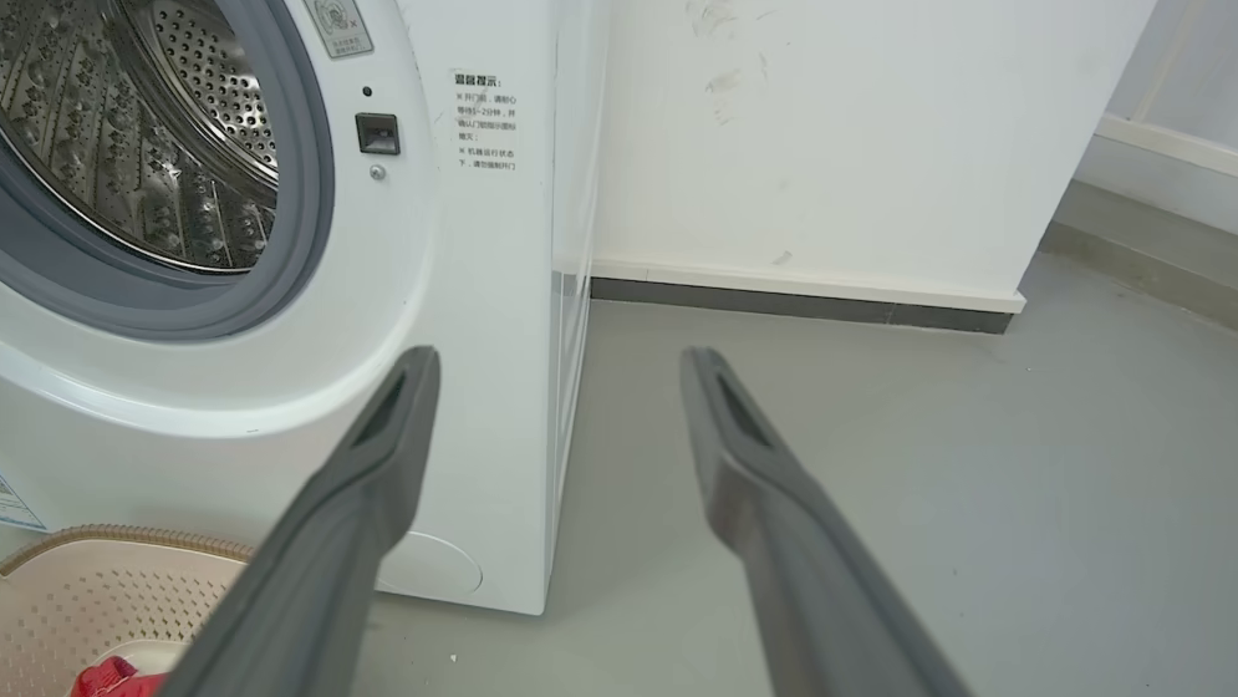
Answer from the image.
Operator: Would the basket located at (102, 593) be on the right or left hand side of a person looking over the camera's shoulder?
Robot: left
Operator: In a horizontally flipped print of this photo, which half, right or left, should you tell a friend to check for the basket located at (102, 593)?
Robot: right
